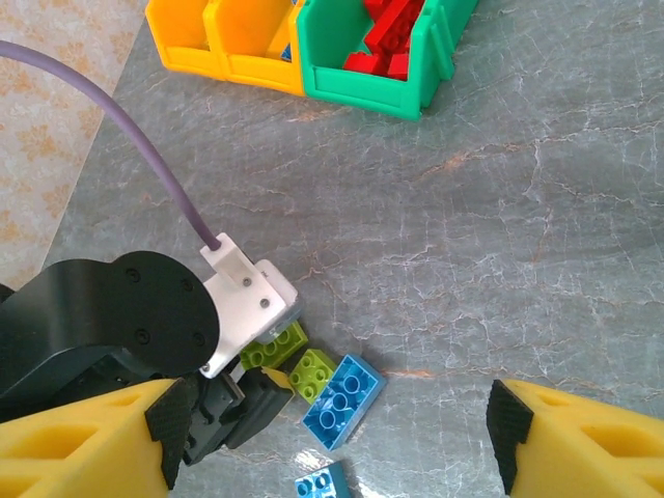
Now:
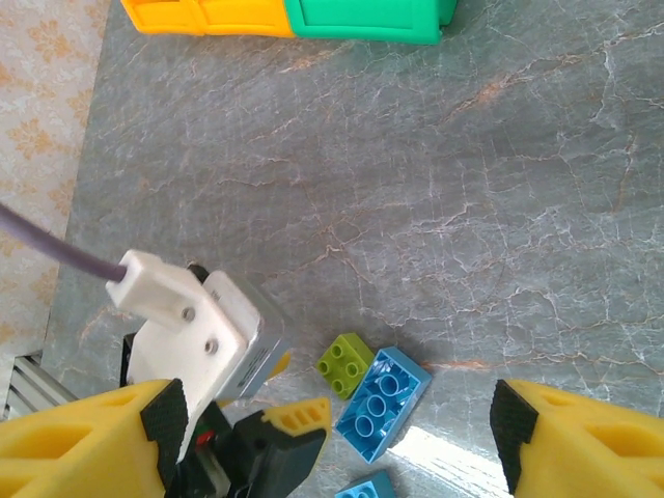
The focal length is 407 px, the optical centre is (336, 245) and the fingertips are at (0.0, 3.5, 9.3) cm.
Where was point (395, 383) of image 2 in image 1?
[357, 383]
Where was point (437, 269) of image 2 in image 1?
[400, 294]
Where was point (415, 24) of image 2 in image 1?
[402, 104]
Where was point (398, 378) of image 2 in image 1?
[360, 379]
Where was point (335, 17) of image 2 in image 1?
[341, 87]
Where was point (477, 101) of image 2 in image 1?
[443, 167]
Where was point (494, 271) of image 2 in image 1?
[444, 299]
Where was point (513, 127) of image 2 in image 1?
[467, 190]
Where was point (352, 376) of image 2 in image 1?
[319, 381]
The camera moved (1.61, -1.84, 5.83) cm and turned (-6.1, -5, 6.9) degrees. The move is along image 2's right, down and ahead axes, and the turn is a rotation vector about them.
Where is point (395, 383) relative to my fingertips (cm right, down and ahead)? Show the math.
Match in image 1: (357, 383)
Lens distortion: small
With the camera's turn undone = (357, 383) rotated by (6.1, 5, -6.9) degrees = (405, 332)
Parallax in y = 332 - 383 = -51 px
Pixels from centre = 332 - 245 = 87 px
Depth = (focal length * move down - pixels from centre * move ahead) / parallax = (407 * (-1.84) - 87 * 5.83) / (-51) = (-748.88 - 507.21) / (-51) = -1256.09 / (-51) = 24.6 cm
Right of the camera = (x - centre x) * depth / focal length = (395 - 336) * 24.6 / 407 = 3.6 cm
Down from the camera = (y - centre y) * depth / focal length = (383 - 245) * 24.6 / 407 = 8.3 cm
From the fingertips = (right, down, depth) - fingertips = (3.6, 8.3, 24.6) - (0.0, 3.5, 9.3) = (3.6, 4.8, 15.3) cm
Between the fingers? no
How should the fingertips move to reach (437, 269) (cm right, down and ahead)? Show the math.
Match in image 1: (400, 294)
Lens distortion: small
With the camera's turn undone = (400, 294) rotated by (6.1, 5, -6.9) degrees = (439, 241)
Parallax in y = 241 - 269 = -28 px
Pixels from centre = 241 - 245 = -4 px
Depth = (focal length * move down - pixels from centre * move ahead) / parallax = (407 * (-1.84) - (-4) * 5.83) / (-28) = (-748.88 - (-23.32)) / (-28) = -725.56 / (-28) = 25.9 cm
Right of the camera = (x - centre x) * depth / focal length = (437 - 336) * 25.9 / 407 = 6.4 cm
Down from the camera = (y - centre y) * depth / focal length = (269 - 245) * 25.9 / 407 = 1.5 cm
From the fingertips = (right, down, depth) - fingertips = (6.4, 1.5, 25.9) - (0.0, 3.5, 9.3) = (6.4, -2.0, 16.6) cm
Between the fingers? no
